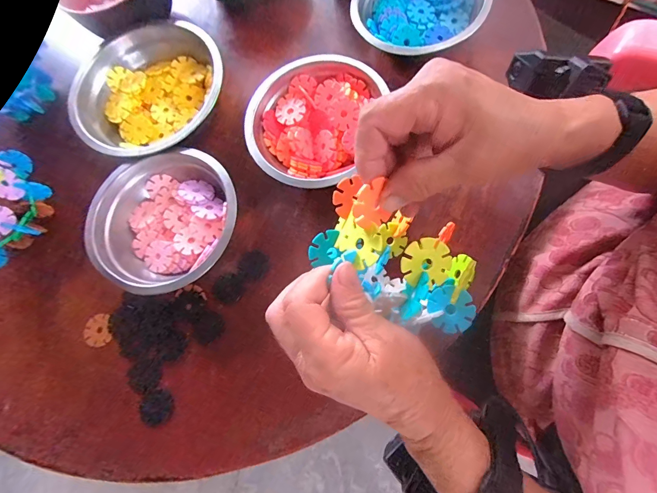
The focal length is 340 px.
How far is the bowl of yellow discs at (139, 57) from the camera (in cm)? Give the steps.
Opposite edges: (69, 88), (220, 88)
Real size: about 16.6 cm
Size in pixels = 220 - 69 = 151 px
Distance from the camera = focal length * real size / size in pixels = 340 * 16.6 / 151 = 37.4 cm
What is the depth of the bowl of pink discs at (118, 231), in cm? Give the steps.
Opposite edges: (85, 222), (236, 222)
Real size: about 14.8 cm
Size in pixels = 236 - 85 = 151 px
Distance from the camera = focal length * real size / size in pixels = 340 * 14.8 / 151 = 33.3 cm
